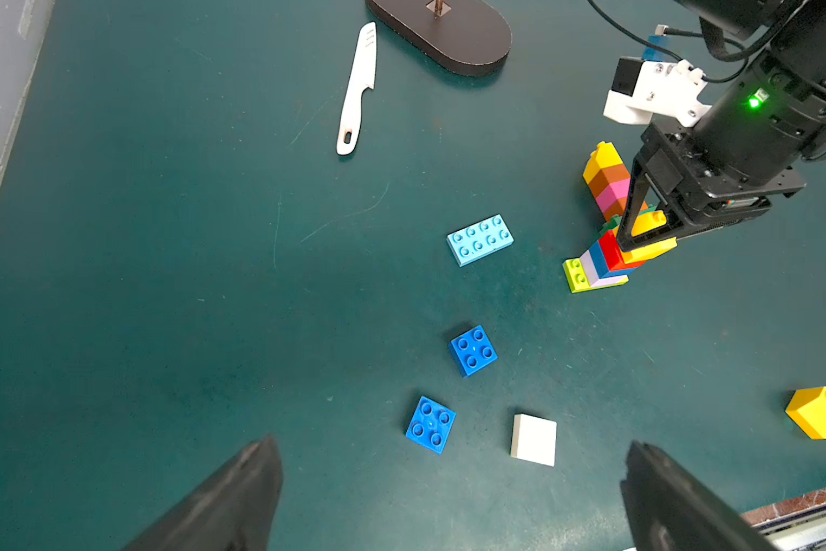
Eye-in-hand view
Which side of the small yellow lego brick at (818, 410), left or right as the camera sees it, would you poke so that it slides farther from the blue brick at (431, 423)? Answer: Left.
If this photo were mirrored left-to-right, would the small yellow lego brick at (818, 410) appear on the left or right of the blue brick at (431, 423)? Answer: Left.
